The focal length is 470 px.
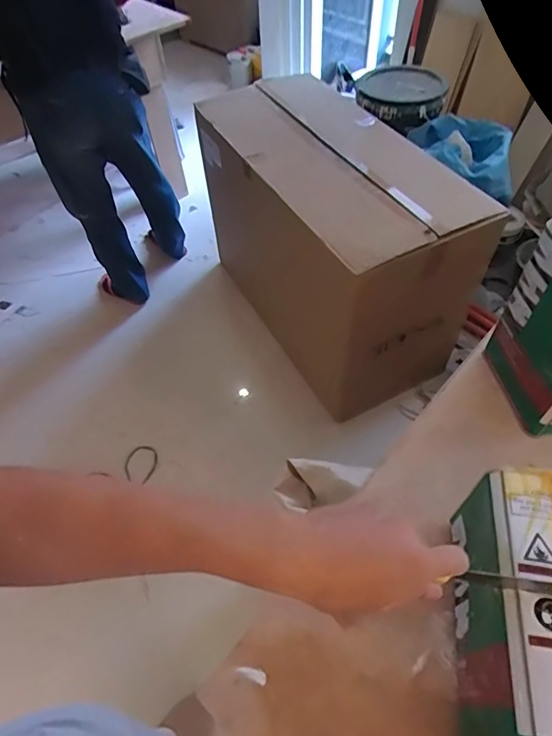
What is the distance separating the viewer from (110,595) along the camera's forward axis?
117.3 centimetres

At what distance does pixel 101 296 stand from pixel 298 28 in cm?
155.0

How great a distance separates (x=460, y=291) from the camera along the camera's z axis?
1178 millimetres

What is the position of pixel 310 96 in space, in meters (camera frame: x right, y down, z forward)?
(0.106, -0.842, 1.456)

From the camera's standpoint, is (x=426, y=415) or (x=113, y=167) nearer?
(x=426, y=415)

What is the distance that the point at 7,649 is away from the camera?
3.531ft

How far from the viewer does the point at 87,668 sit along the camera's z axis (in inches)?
44.33

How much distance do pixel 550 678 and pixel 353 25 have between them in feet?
9.12

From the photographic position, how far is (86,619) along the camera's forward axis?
1.16m

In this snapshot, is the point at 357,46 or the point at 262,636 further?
the point at 357,46

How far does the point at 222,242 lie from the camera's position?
1.86m

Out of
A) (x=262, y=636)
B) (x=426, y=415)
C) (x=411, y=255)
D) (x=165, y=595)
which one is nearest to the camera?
(x=262, y=636)

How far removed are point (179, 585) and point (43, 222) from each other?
1645 mm

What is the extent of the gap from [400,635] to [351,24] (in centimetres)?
270.5

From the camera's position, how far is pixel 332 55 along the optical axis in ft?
7.69

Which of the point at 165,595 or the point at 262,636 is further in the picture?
the point at 165,595

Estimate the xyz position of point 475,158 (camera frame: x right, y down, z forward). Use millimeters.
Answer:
(575, -605, 1356)

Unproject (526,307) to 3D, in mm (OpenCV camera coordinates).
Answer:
(301, -72, 564)

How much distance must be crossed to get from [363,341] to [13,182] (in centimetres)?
172.9

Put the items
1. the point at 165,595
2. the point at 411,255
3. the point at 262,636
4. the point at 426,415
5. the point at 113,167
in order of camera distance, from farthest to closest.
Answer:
the point at 113,167 > the point at 165,595 > the point at 411,255 > the point at 426,415 > the point at 262,636

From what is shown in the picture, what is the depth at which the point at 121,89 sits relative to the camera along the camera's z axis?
1213 mm

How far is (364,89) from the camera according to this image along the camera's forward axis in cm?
140.2

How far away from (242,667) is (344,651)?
0.10 m
